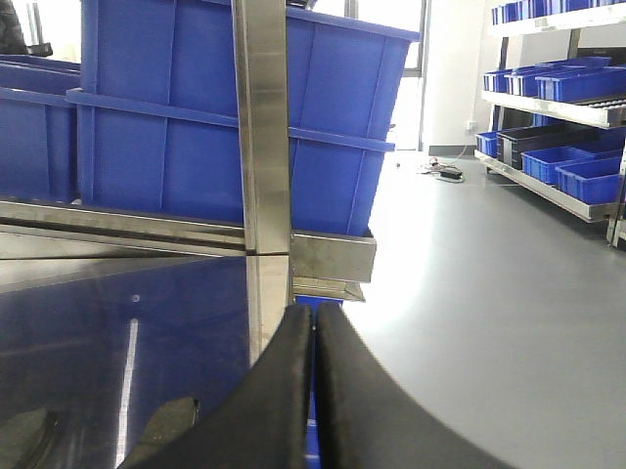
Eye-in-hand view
Please identify which of the point at (x=247, y=106) and the point at (x=317, y=96) is nearest the camera.
Options: the point at (x=247, y=106) | the point at (x=317, y=96)
Answer: the point at (x=247, y=106)
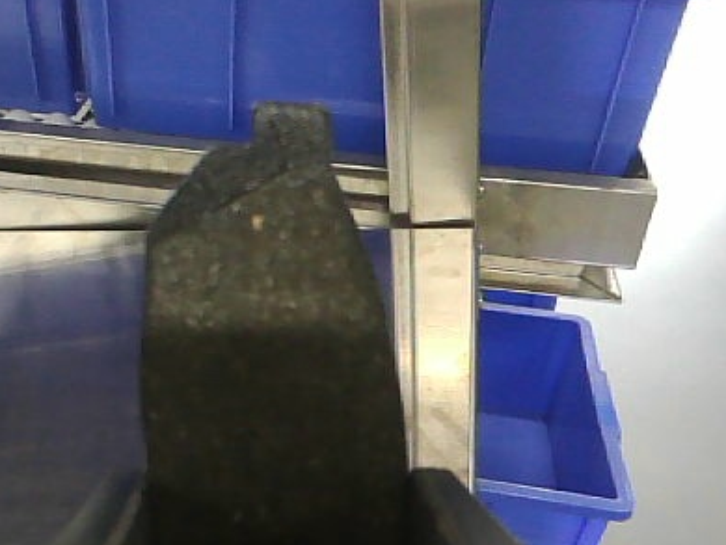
Please identify which of the point at (x=578, y=26) and the point at (x=624, y=529) is nearest the camera.
Options: the point at (x=578, y=26) | the point at (x=624, y=529)
Answer: the point at (x=578, y=26)
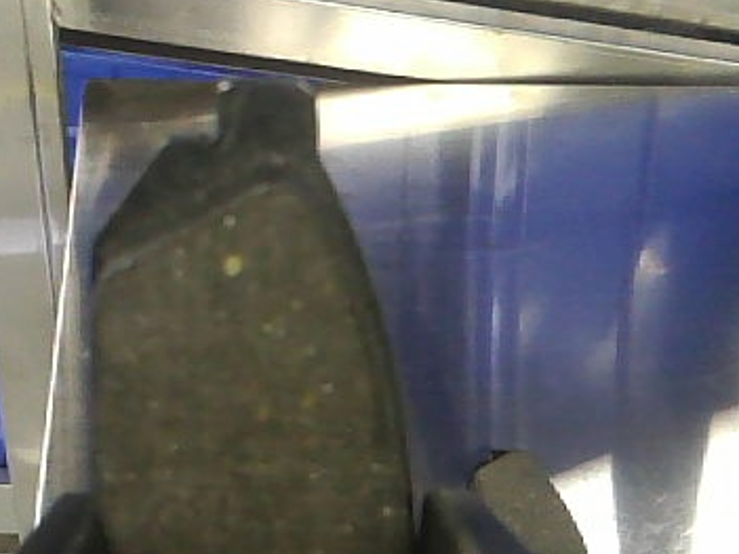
Please identify which of the point at (x=346, y=190) and the point at (x=611, y=515) is nearest the camera.
Options: the point at (x=346, y=190) | the point at (x=611, y=515)
Answer: the point at (x=611, y=515)
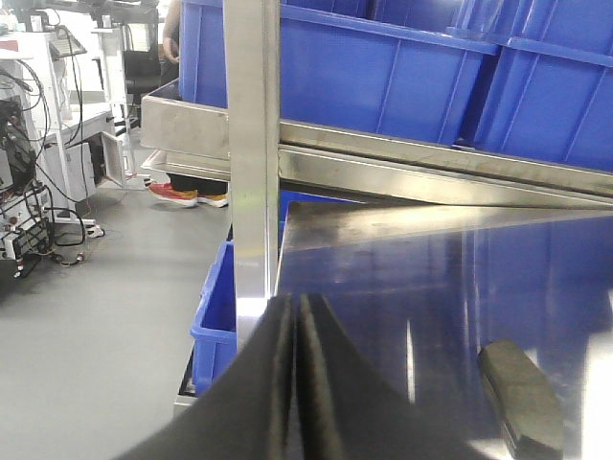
Please identify which of the point at (x=44, y=188) and the point at (x=32, y=371) is nearest the camera.
Options: the point at (x=44, y=188) | the point at (x=32, y=371)
Answer: the point at (x=32, y=371)
